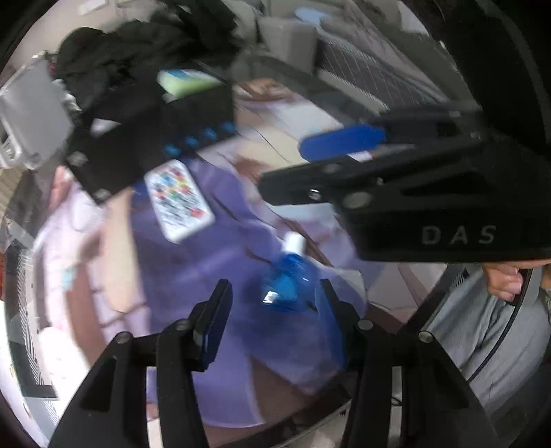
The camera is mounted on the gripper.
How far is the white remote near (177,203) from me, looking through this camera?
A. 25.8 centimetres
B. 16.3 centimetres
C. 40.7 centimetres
B.
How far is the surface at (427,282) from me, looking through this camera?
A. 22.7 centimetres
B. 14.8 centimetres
B.
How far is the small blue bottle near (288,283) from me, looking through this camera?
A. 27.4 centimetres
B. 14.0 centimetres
B.
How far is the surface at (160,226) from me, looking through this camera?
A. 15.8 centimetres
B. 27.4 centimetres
A.
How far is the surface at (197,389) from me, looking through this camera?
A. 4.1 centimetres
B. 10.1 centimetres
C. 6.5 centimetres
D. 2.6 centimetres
B.
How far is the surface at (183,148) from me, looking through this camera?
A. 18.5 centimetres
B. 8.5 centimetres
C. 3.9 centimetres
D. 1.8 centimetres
A.
